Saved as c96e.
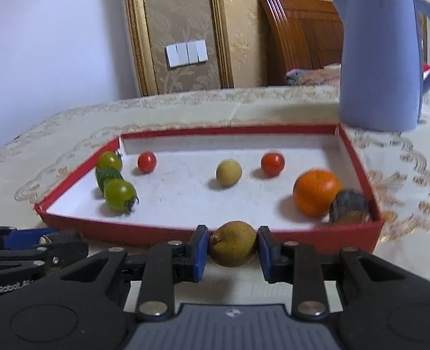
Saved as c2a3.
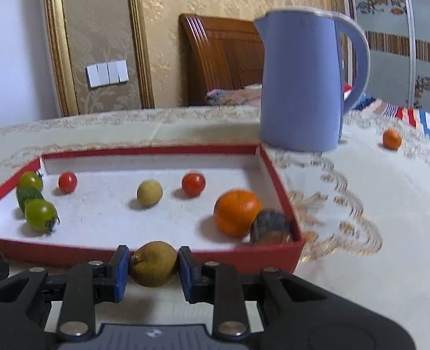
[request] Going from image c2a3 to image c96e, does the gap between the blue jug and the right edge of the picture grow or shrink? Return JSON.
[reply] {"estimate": "shrink"}
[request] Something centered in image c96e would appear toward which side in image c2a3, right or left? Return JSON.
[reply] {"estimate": "left"}
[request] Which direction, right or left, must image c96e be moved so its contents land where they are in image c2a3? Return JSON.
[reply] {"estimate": "left"}
